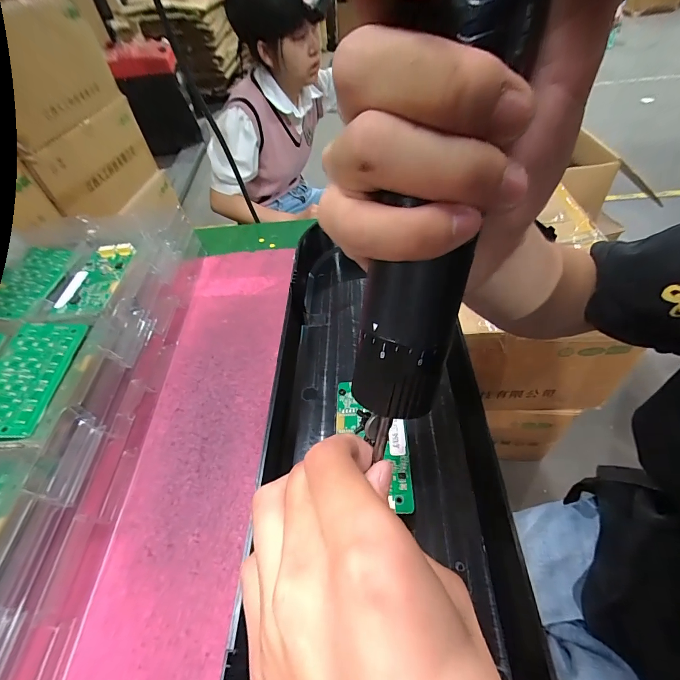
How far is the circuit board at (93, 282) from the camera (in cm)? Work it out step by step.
Edges: (51, 311), (135, 248)
Physical size ≈ 9.7 cm
Apparent size = √((135 - 51)² + (311 - 248)²) = 105 px
Focal length ≈ 360 px
Distance from the camera = focal length · physical size / apparent size = 360 · 9.7 / 105 = 33.3 cm
